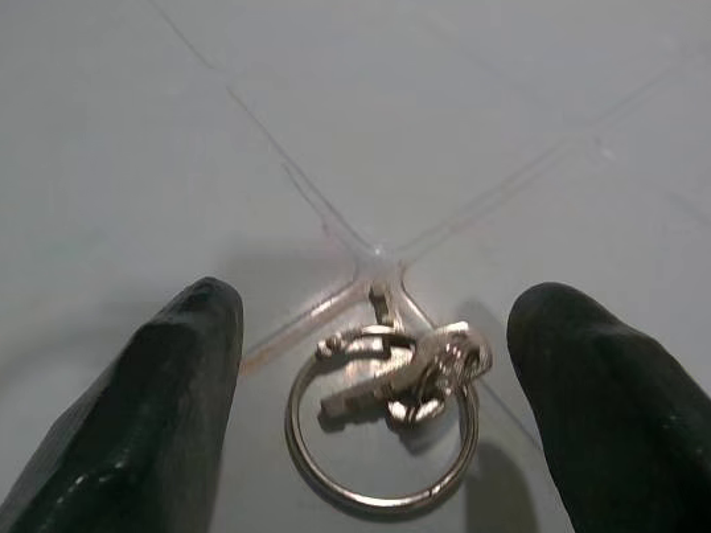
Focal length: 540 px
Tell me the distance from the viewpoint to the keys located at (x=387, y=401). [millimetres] Roughly 118 mm.
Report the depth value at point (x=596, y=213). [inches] Roughly 6.8 in.
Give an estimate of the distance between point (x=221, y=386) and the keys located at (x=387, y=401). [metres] Roughly 0.048 m.
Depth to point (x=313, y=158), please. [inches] Roughly 7.0 in.
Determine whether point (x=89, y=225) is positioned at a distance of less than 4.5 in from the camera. No.
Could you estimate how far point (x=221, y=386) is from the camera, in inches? Roughly 3.2 in.
